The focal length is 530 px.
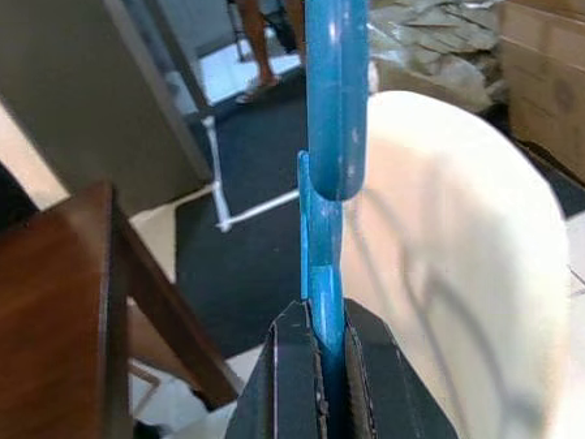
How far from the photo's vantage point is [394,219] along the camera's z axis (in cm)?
23.6

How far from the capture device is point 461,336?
0.181 meters

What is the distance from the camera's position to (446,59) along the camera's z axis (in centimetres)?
144.8

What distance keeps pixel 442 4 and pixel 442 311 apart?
5.077ft

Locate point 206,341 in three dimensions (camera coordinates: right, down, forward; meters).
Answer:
(-0.120, 0.170, 0.722)

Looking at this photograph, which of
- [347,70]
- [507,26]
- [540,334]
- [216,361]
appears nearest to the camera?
[347,70]

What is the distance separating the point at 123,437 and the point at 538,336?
258 mm

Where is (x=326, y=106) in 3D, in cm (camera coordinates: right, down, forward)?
(0.5, -1.7, 8.0)

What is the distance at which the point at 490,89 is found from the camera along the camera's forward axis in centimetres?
138.5

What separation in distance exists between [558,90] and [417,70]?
39.3cm

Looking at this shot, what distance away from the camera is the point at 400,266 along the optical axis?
233mm

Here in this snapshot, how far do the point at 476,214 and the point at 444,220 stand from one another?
23 mm

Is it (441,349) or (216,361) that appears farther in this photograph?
(216,361)

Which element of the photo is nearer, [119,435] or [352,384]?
[352,384]

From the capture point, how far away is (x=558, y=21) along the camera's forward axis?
3.549 feet

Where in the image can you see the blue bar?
(321, 266)

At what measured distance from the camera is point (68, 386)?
347 millimetres

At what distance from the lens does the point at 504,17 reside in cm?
126.3
